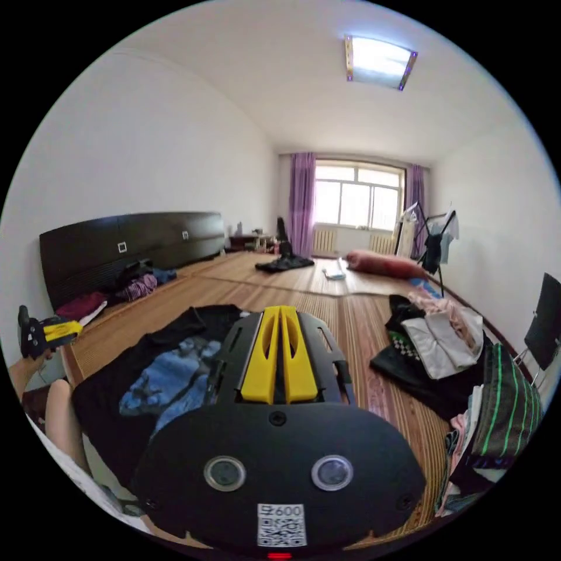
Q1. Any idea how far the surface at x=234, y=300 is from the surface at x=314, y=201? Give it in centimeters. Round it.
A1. approximately 611 cm

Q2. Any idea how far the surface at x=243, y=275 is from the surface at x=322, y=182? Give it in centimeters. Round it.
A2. approximately 612 cm

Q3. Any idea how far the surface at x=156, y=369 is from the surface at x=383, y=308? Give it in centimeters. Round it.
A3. approximately 156 cm

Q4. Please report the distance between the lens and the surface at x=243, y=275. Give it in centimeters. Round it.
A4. approximately 196 cm

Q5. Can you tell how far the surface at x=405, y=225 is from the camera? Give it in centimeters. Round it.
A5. approximately 365 cm

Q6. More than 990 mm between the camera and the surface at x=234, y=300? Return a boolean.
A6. true

